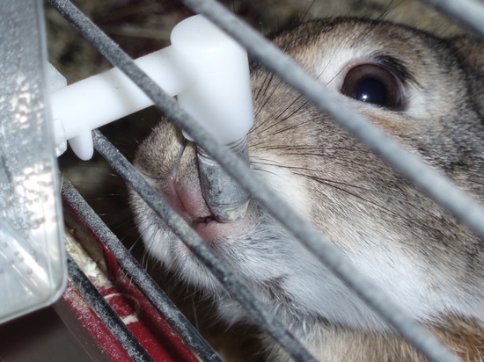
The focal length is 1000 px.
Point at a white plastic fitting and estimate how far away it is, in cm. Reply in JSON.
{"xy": [178, 75], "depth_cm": 23.2}
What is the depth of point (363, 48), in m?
0.328
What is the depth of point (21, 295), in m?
0.221
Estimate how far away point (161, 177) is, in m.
0.271
